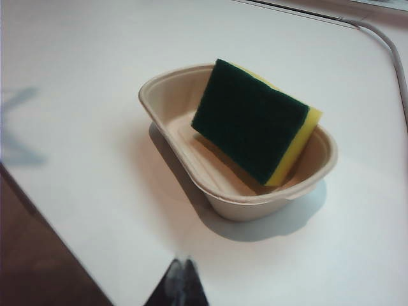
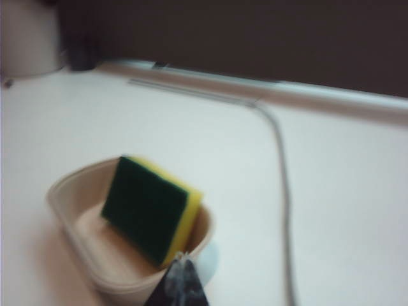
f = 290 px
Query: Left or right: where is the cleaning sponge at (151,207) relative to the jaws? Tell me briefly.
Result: From what I can see, left.
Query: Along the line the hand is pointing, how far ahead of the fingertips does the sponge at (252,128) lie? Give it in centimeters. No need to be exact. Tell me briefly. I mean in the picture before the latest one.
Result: 15 cm or so.
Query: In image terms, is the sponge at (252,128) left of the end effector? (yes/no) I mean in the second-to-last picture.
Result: no
